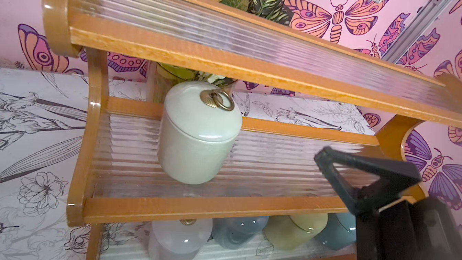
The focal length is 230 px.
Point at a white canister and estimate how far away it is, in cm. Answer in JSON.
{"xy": [202, 118], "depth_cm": 19.8}
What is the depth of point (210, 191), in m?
0.255
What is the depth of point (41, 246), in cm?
29.6
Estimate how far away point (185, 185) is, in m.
0.247
